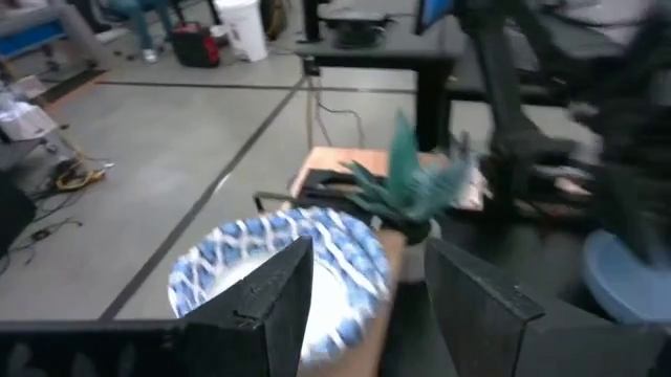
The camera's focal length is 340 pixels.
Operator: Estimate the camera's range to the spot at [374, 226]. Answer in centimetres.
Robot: 42.6 cm.
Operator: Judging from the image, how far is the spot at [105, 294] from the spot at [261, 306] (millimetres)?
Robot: 1965 mm.
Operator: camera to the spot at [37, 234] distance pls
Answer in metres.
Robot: 1.994 m.
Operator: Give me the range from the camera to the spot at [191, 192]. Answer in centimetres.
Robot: 212.8 cm.
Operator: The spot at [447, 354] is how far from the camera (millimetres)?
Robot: 442 mm.
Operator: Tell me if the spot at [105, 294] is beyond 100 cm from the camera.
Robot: Yes.
